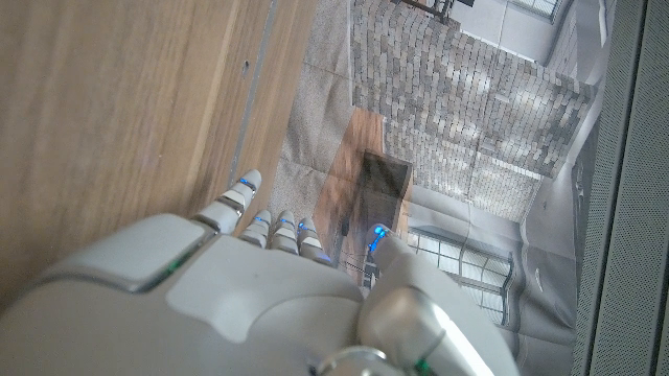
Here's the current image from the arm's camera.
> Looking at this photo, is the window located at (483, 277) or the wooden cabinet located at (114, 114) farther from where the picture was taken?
window
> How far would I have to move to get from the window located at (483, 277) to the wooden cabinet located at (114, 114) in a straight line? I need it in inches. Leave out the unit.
28.3
